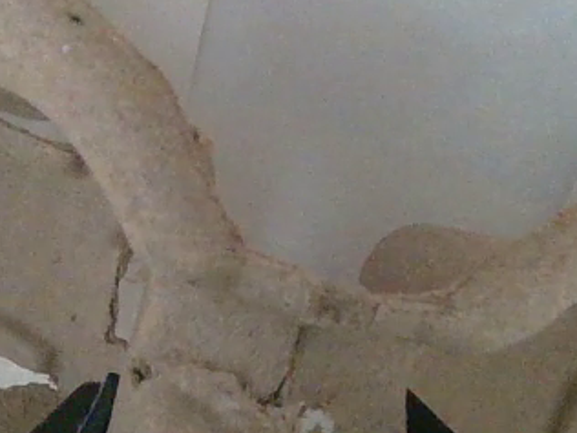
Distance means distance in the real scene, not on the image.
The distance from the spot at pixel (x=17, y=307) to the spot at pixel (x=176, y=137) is eight centimetres.
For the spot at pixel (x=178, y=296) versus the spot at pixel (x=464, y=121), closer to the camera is the spot at pixel (x=178, y=296).
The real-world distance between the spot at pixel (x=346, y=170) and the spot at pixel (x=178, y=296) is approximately nine centimetres.
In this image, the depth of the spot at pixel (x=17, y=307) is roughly thirteen centimetres.
